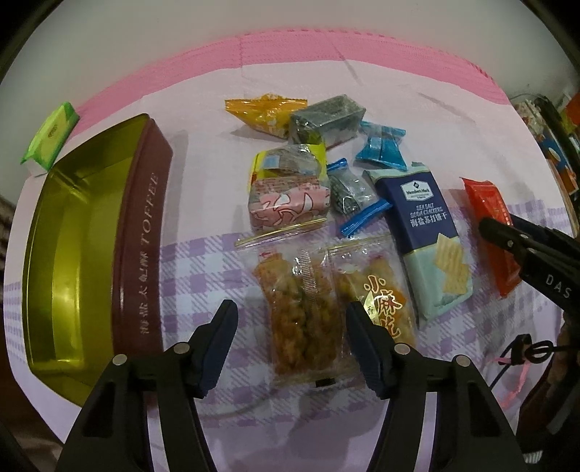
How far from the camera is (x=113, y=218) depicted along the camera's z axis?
0.525ft

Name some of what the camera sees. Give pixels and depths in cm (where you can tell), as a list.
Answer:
- open maroon toffee tin (73, 254)
- navy soda cracker pack (424, 232): 13.6 cm
- green packet (51, 138)

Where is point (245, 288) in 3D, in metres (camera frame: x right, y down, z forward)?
(-0.030, 0.027, 0.143)

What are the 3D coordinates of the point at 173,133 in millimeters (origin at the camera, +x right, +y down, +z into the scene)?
(-121, -116, 187)

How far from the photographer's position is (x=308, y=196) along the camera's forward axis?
0.130m

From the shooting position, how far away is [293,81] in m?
0.207

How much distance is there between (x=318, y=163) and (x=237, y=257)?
85 millimetres

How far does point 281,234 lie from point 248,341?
74 mm

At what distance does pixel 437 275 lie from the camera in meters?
0.128

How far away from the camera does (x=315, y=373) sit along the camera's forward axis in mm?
122

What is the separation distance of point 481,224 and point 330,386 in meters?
0.168

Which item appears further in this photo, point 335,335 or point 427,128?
point 427,128

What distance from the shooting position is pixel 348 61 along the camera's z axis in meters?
0.224

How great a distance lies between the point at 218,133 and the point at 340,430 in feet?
0.865

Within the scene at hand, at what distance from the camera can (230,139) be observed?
180 mm

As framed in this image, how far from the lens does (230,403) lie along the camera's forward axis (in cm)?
12.0

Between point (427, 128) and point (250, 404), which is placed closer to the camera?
point (250, 404)

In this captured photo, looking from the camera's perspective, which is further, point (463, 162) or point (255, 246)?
point (463, 162)
